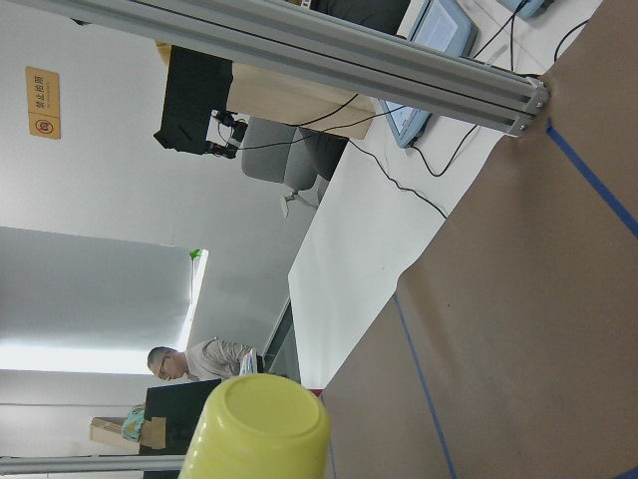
[request] Tell me which of point (409, 325) and point (532, 189) sits nearer to the lens.
[reply] Point (532, 189)
[request] Which is nearer to the camera, would you say: point (553, 46) or point (381, 71)?
[reply] Point (381, 71)
[request] Along the viewing direction, how far away is point (620, 312), in millimeters?
[reply] 441 millimeters
